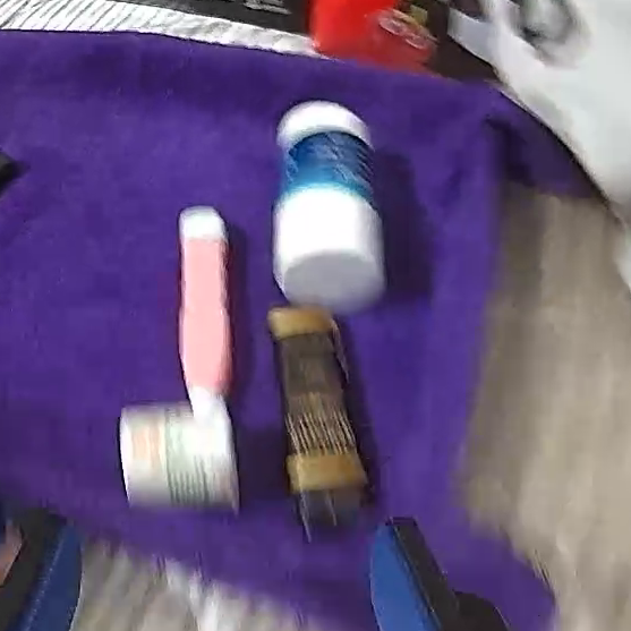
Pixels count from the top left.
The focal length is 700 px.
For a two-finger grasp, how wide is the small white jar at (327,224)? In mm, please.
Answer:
35 mm
